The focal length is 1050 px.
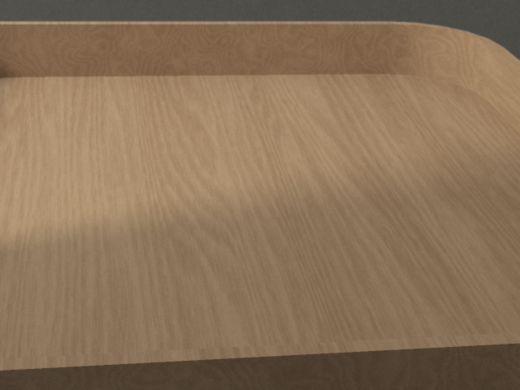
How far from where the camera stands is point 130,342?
30.2 cm

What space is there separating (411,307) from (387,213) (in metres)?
0.067

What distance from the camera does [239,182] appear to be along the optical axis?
40.7 centimetres

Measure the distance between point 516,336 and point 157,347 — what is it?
101mm

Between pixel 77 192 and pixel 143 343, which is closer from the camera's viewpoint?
pixel 143 343

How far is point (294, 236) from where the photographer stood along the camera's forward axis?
36.7cm

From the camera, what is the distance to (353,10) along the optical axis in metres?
0.662

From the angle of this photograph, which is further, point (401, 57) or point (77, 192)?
point (401, 57)

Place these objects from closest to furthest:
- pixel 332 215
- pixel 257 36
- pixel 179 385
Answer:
pixel 179 385, pixel 332 215, pixel 257 36

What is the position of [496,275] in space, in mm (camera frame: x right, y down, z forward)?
(78, 26, 348)

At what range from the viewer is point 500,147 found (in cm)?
45.2

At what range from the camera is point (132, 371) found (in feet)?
0.813

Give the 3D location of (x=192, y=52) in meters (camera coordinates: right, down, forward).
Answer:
(-0.033, -0.070, 0.517)

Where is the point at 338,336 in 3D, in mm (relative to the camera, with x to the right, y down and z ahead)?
(23, 42, 310)

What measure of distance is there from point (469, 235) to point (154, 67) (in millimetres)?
206

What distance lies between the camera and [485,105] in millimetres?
501

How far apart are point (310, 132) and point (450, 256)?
0.119 meters

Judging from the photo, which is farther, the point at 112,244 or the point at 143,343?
the point at 112,244

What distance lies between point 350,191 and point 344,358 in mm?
155

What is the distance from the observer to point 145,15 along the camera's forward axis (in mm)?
631

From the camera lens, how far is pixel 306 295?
1.085 ft

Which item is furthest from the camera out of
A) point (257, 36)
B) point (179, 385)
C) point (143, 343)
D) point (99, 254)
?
point (257, 36)

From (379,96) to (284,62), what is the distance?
0.174ft
